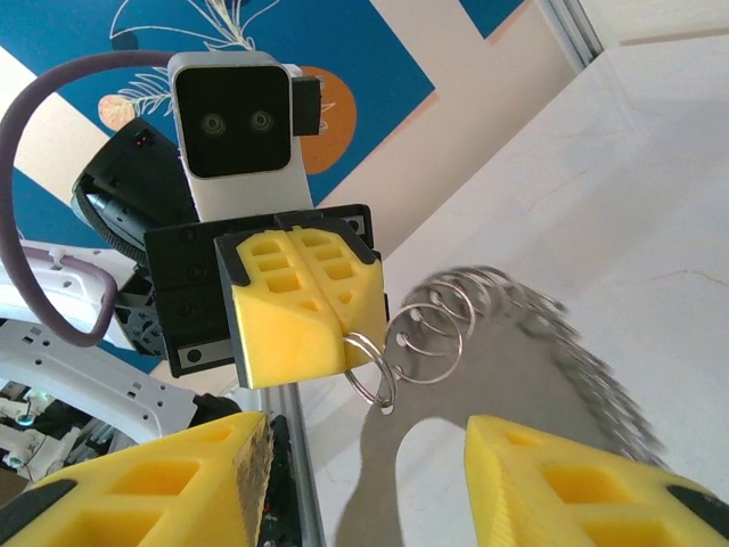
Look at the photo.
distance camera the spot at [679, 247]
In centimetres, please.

38.2

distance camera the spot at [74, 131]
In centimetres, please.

63.8

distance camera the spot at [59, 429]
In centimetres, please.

123.3

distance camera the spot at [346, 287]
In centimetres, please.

14.0

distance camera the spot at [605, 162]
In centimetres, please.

52.1

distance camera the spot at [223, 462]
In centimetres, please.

6.9

